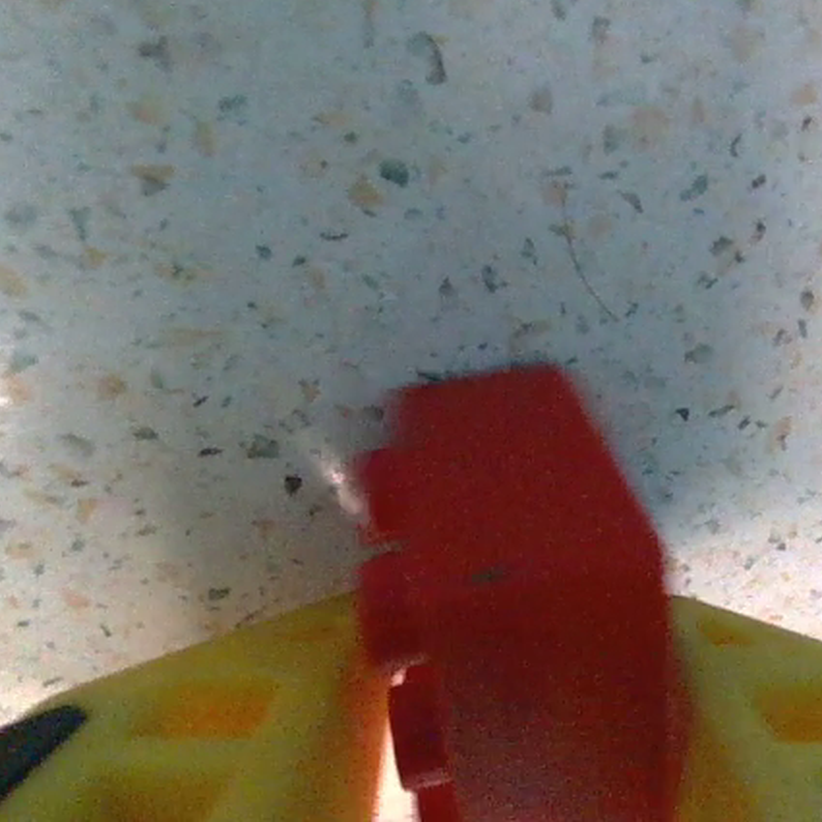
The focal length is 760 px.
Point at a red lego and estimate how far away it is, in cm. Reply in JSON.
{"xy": [517, 590], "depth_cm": 5.3}
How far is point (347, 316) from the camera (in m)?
0.075
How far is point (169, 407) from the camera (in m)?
0.074
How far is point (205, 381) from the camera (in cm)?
7.4
